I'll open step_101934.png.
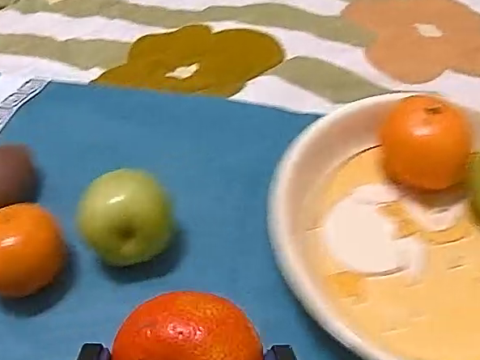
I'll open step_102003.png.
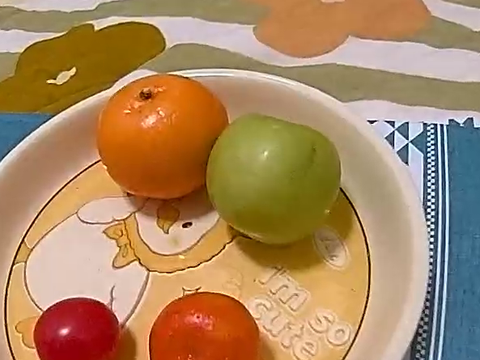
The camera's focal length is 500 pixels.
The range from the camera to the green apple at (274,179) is 18 cm.
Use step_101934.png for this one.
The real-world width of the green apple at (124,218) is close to 5 cm.
